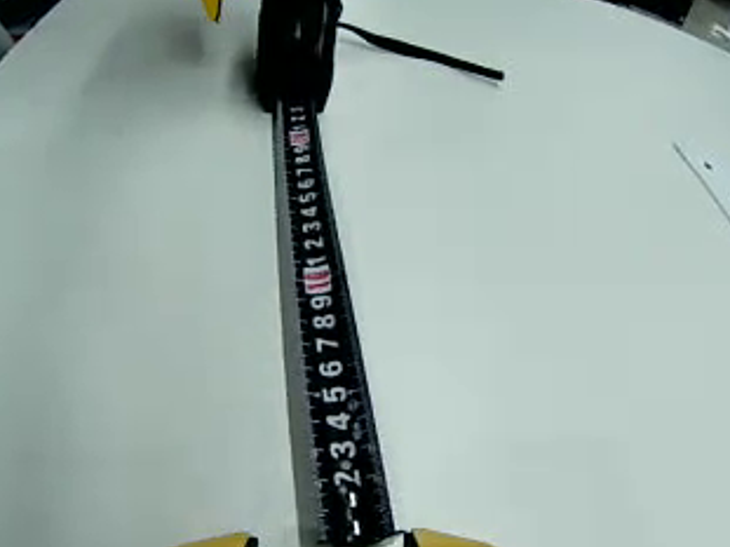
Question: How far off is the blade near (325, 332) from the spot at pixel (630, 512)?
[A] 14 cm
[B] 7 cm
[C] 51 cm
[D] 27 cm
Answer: [A]

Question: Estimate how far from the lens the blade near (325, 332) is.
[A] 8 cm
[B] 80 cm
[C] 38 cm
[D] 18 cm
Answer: [D]

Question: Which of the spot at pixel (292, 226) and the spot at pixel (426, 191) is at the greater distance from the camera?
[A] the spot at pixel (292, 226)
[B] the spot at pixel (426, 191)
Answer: [B]

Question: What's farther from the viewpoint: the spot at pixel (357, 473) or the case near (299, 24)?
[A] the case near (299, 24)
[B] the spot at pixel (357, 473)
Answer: [A]

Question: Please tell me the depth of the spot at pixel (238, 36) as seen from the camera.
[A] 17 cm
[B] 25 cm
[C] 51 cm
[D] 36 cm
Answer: [D]

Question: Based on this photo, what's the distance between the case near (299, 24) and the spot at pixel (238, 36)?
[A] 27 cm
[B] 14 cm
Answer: [B]

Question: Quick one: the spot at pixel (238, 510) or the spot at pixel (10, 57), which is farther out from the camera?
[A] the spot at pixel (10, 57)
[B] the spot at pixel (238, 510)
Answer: [A]

